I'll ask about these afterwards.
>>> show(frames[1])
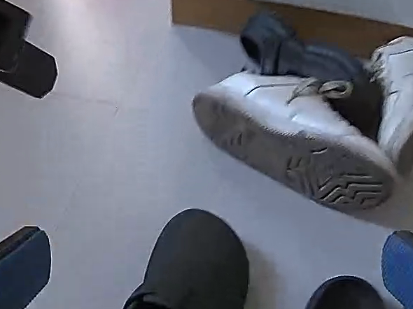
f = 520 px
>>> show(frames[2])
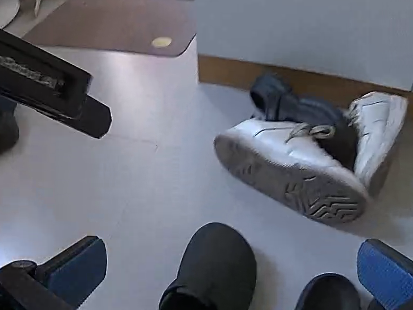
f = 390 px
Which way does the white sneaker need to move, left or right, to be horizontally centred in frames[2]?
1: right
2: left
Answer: 2
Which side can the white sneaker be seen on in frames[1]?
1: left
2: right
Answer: 2
